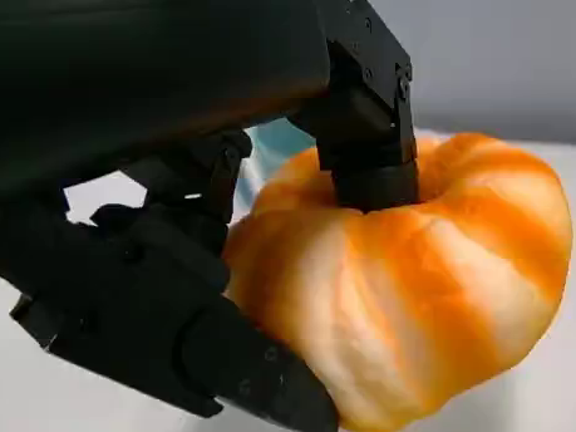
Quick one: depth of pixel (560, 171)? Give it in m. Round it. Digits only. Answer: 0.32
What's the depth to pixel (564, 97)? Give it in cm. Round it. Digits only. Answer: 35
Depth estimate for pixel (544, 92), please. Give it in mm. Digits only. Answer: 357
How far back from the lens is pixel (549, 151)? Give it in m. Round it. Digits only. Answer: 0.34
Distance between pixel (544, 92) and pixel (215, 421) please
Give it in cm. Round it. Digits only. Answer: 32
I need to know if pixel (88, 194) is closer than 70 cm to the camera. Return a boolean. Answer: True
